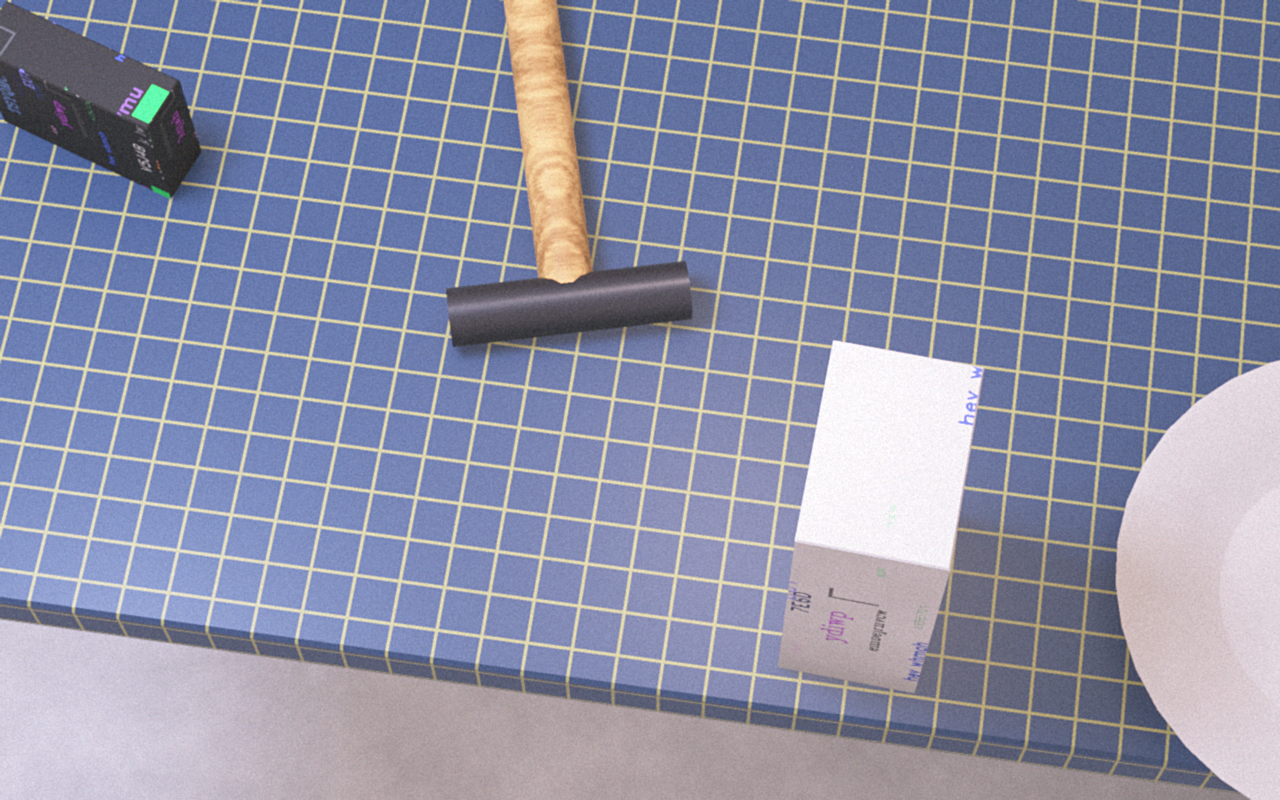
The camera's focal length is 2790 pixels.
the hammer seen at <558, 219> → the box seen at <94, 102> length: 0.22 m.
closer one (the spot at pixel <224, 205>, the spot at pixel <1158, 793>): The spot at pixel <224, 205>.
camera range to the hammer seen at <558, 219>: 1.28 m.
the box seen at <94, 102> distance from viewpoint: 1.26 m.
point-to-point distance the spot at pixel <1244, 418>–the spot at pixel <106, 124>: 0.53 m.
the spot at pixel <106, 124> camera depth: 1.27 m.
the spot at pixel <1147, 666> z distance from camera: 1.20 m.
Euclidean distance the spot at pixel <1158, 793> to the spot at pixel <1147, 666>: 0.73 m.
